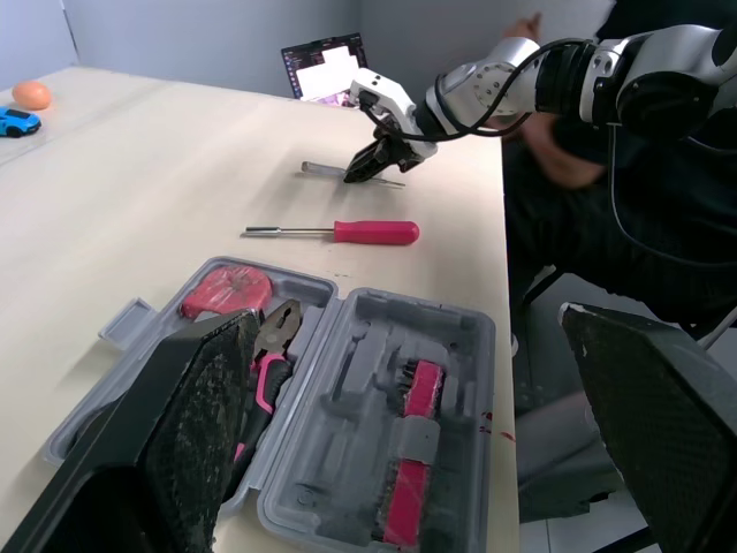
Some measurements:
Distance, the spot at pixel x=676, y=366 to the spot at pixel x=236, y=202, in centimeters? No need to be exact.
roughly 49 centimeters
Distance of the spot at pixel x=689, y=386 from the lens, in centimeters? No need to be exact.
Maybe 6 centimeters.
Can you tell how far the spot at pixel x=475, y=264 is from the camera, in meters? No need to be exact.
It's 0.44 meters away.
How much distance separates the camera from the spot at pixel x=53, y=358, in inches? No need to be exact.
Roughly 13 inches.
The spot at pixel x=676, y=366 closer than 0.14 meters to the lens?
yep
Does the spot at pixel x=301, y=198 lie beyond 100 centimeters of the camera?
nope
